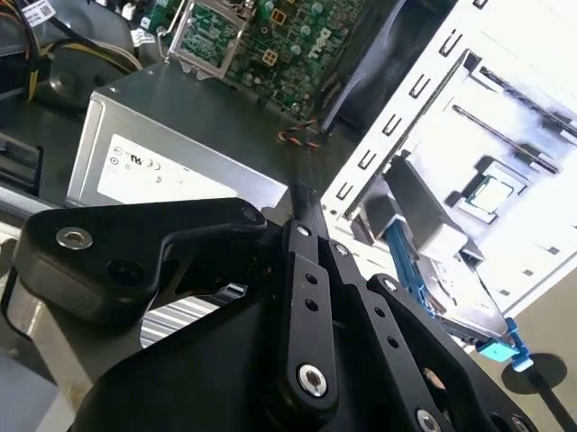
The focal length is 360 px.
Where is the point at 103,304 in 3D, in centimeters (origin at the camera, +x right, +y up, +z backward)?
(-3.3, -1.6, -6.4)

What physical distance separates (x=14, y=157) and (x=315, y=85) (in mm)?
235

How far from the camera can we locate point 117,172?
21.6cm

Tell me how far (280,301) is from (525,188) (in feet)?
1.27

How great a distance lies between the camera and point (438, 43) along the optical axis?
0.16m

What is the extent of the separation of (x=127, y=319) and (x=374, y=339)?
5.2 centimetres

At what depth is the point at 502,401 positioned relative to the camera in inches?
3.23

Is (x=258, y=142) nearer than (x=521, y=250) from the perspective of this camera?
Yes

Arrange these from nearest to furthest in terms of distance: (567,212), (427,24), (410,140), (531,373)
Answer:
(427,24) < (410,140) < (567,212) < (531,373)

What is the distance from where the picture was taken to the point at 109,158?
0.21 metres

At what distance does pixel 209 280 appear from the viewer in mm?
105

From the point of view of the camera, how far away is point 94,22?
1.011 feet

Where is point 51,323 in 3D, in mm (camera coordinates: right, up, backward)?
(-44, -20, -65)

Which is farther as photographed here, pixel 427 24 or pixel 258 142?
pixel 258 142

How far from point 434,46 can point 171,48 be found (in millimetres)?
210

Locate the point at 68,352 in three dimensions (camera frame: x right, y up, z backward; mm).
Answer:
(-39, -24, -62)

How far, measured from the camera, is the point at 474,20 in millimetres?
157

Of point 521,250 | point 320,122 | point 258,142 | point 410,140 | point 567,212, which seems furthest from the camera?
point 521,250

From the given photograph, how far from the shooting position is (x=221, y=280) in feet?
0.35

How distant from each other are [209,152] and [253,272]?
11.6cm

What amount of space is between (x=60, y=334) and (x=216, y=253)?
4.6 centimetres

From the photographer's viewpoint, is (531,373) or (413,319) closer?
(413,319)

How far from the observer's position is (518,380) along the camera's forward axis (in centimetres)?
191.6
